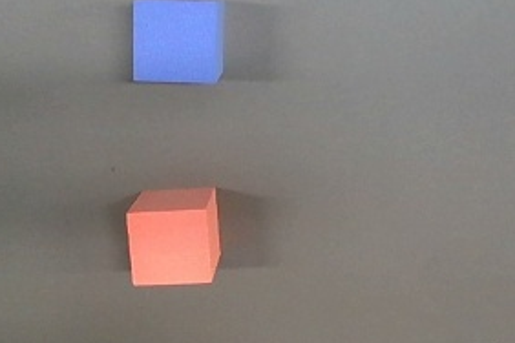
Q: How wide does the orange block at (176, 249) measure?
A: 67mm
Q: What width must the gripper clear to close on the sky-blue block at (176, 30)?
A: 65mm
Q: Say the depth of the orange block at (176, 249).
A: 540mm
Q: Could you work out the distance between the orange block at (176, 249) and the sky-blue block at (176, 30)?
A: 167mm
